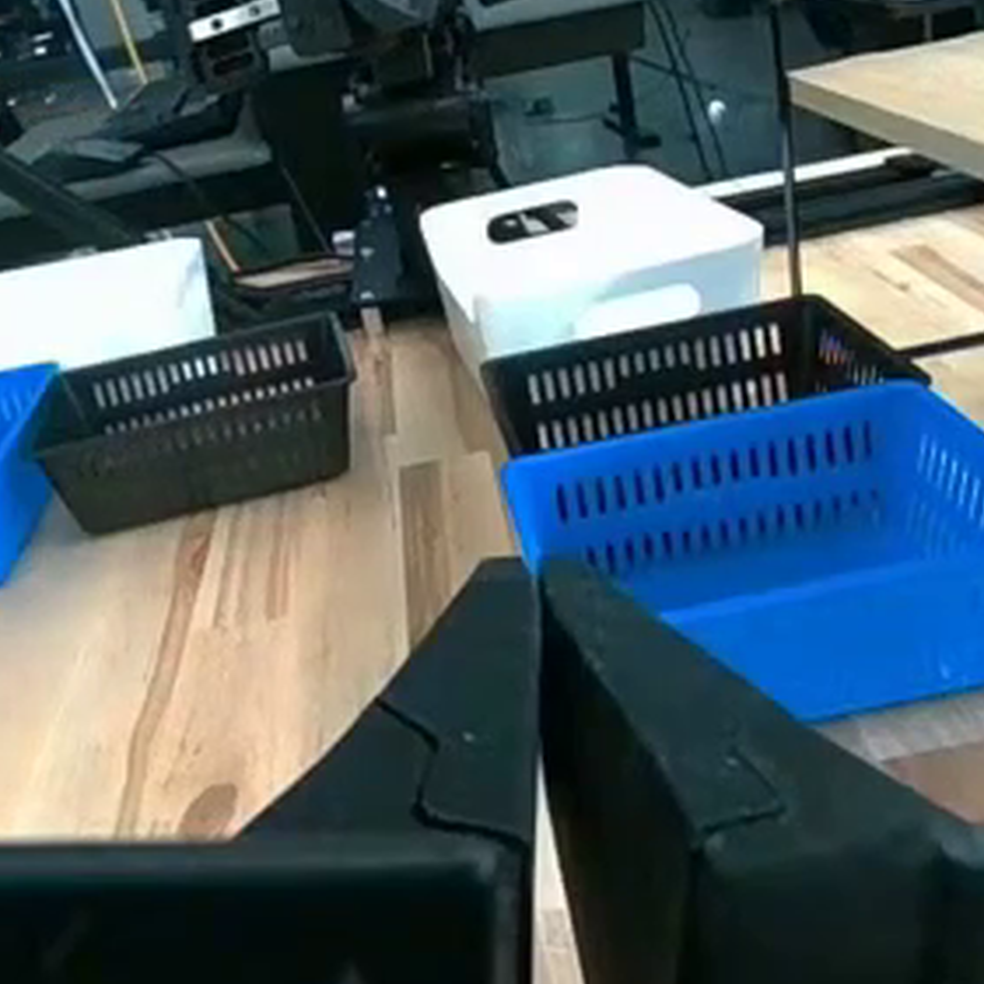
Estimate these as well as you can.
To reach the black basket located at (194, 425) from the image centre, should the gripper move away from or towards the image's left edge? towards
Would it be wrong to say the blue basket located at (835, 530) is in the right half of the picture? no
